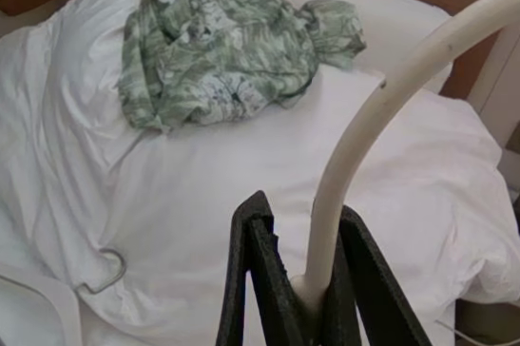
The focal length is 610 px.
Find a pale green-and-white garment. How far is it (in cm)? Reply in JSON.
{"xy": [213, 37], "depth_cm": 98.0}
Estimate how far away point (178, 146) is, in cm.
95.7
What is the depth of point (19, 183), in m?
1.089
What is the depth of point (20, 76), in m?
1.152
